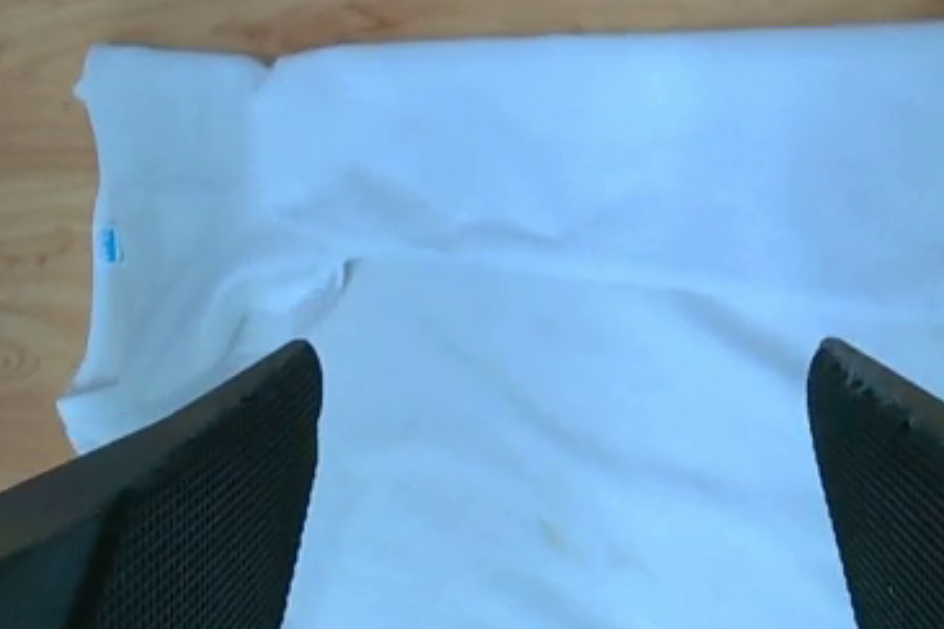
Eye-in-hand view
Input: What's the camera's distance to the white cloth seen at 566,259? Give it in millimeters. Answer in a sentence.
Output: The depth of the white cloth seen at 566,259 is 437 mm.
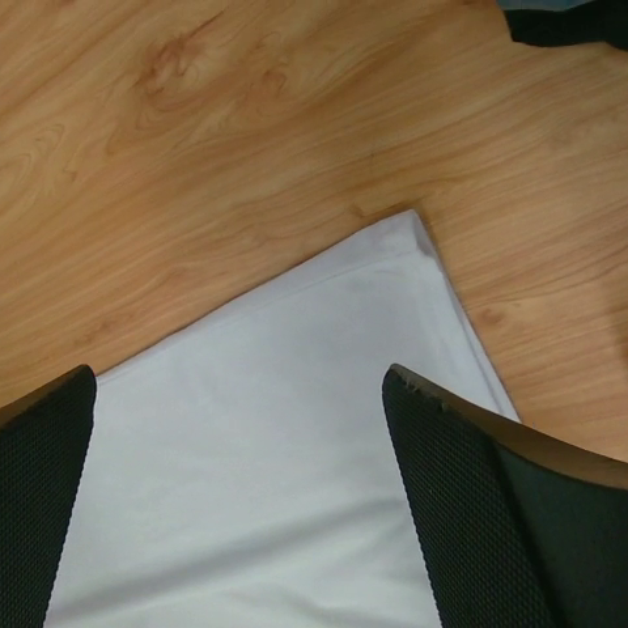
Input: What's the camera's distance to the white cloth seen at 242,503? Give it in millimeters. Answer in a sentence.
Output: The depth of the white cloth seen at 242,503 is 334 mm.
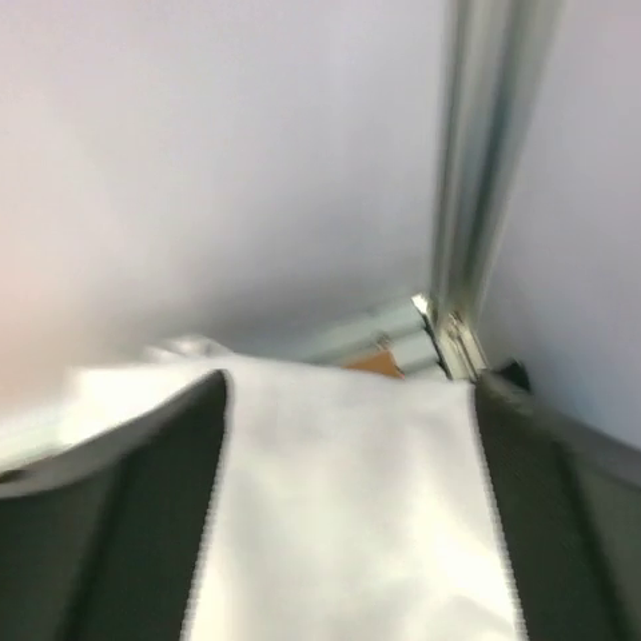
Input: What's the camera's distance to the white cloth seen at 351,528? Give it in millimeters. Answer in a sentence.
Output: The depth of the white cloth seen at 351,528 is 213 mm.
